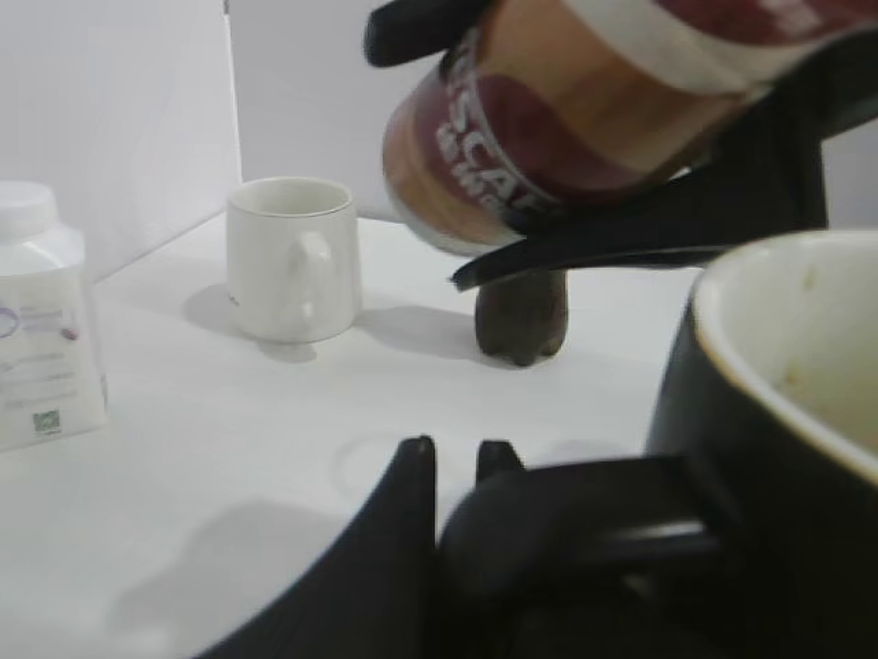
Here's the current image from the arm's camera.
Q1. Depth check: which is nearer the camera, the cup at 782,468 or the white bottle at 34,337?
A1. Pretty sure it's the cup.

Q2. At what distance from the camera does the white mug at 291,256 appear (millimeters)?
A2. I'd say 408 mm.

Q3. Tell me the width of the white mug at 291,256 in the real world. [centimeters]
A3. About 8.4 cm.

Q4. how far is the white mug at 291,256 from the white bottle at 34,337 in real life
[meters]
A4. I get 0.143 m.

